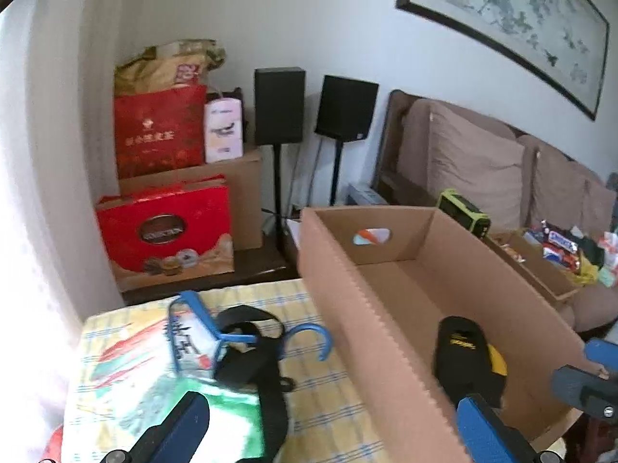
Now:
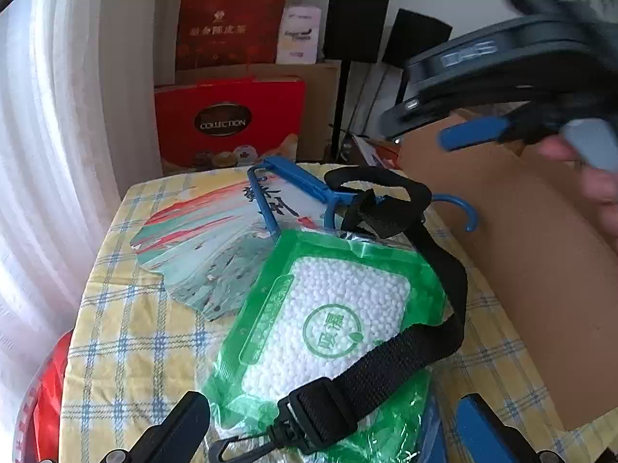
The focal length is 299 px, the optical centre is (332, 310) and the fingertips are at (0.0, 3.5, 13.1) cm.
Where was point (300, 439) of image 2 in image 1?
out of view
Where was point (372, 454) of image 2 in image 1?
out of view
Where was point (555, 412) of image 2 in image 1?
out of view
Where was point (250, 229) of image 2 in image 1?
[165, 369]
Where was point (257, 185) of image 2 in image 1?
[172, 325]
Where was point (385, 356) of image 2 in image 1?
out of view
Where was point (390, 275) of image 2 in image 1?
[238, 417]
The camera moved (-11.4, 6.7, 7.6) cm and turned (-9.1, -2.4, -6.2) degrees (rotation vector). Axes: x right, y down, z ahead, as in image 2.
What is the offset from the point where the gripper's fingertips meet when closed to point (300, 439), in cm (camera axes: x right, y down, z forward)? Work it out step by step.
In image 1: out of view, so can't triangulate
Estimated depth ≈ 13.1 cm
Right of the camera ≈ -1.5 cm
Down from the camera ≈ 6.1 cm
Offset = (right, down, depth) − fingertips = (-1.5, 6.1, 13.1) − (0.0, 3.5, 13.1) = (-1.5, 2.6, 0.0) cm
Between the fingers? no
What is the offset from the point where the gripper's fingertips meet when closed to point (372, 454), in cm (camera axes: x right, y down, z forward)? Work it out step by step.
In image 1: out of view, so can't triangulate
Estimated depth ≈ 13.2 cm
Right of the camera ≈ 1.9 cm
Down from the camera ≈ 7.0 cm
Offset = (right, down, depth) − fingertips = (1.9, 7.0, 13.2) − (0.0, 3.5, 13.1) = (1.9, 3.5, 0.1) cm
Between the fingers? no
